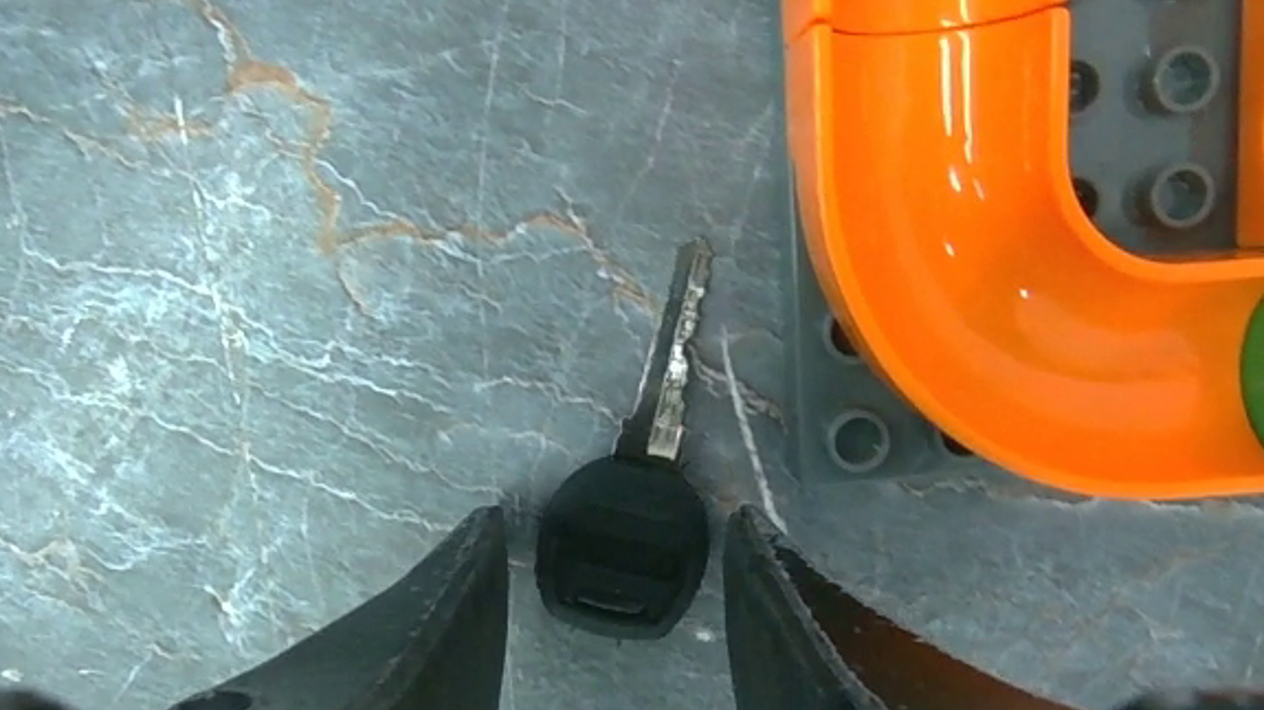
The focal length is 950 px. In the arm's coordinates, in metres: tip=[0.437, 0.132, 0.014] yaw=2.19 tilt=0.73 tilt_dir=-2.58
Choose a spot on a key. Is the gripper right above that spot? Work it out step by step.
Key: pixel (621, 550)
Spot straight below the gripper: (616, 523)
Offset right in the image ≈ 0.001 m
Offset up in the image ≈ -0.004 m
Image right, in the arm's axes = (cos(yaw), sin(yaw)) = (cos(2.19), sin(2.19)) = (-0.580, 0.814)
Image up, in the arm's axes = (-sin(yaw), cos(yaw)) = (-0.814, -0.580)
Move = offset right × image right + offset up × image up = 0.001 × (-0.580, 0.814) + (-0.004) × (-0.814, -0.580) = (0.003, 0.003) m
New position = tip + move = (0.437, 0.132) + (0.003, 0.003) = (0.440, 0.135) m
Length of the move = √(0.003² + 0.003²) = 0.004 m
Lined up (within 0.02 m)? 0.004 < 0.02, so yes
